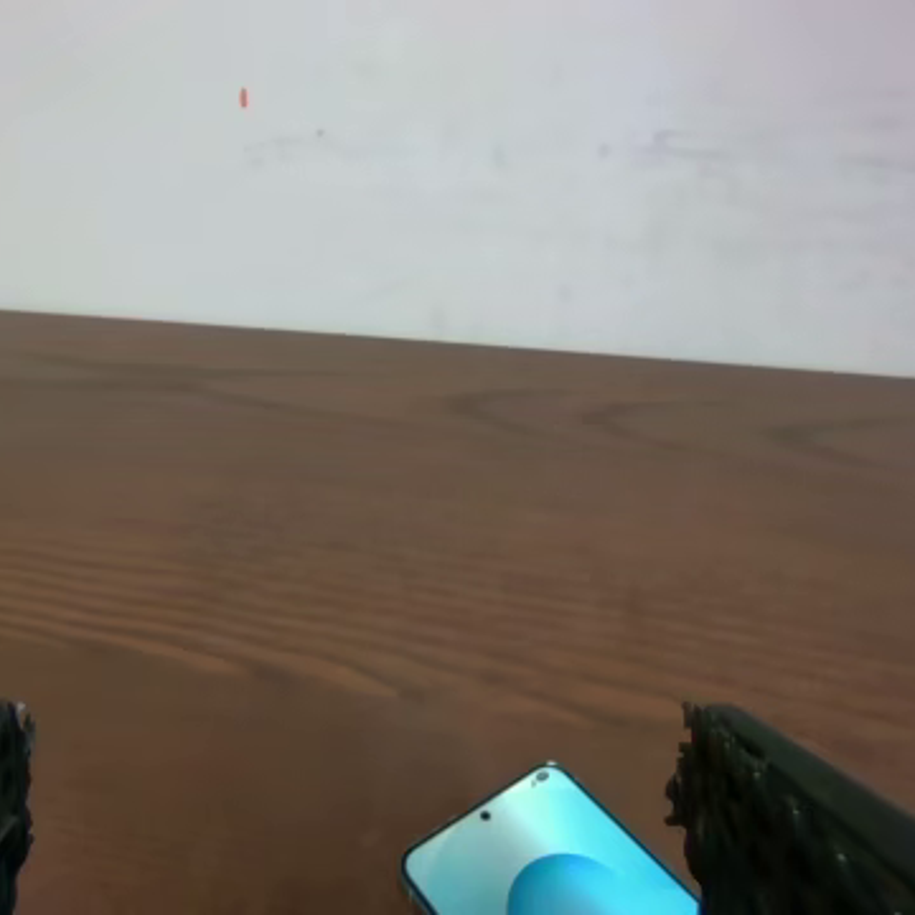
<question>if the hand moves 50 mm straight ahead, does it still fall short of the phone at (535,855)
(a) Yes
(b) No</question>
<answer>(a)</answer>
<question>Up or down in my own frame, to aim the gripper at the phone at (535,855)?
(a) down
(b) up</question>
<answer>(a)</answer>
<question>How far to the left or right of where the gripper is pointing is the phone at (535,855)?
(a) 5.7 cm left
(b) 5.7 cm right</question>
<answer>(b)</answer>
